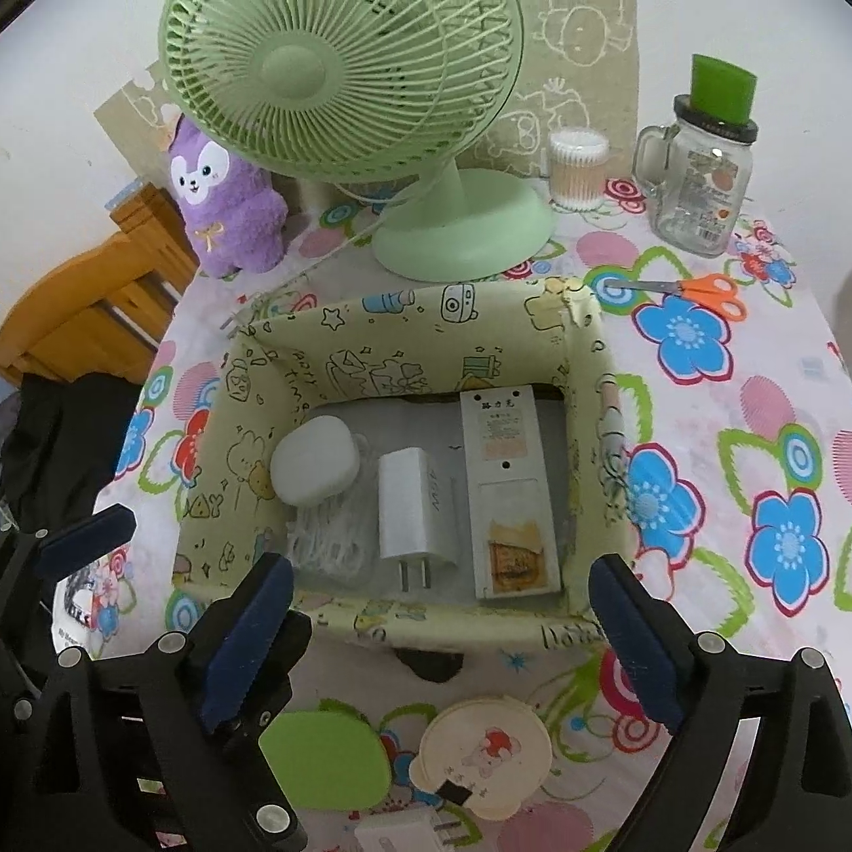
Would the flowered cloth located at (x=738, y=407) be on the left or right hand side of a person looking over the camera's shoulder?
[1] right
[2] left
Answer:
[1]
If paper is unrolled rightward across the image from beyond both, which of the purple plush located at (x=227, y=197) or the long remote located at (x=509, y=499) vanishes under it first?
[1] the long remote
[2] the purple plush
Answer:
[2]
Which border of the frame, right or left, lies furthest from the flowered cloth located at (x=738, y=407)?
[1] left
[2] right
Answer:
[1]
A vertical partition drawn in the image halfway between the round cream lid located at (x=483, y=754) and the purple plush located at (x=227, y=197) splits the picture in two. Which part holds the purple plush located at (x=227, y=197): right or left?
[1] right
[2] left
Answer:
[2]
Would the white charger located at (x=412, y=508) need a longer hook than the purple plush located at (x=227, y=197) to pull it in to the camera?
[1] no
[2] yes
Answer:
[1]
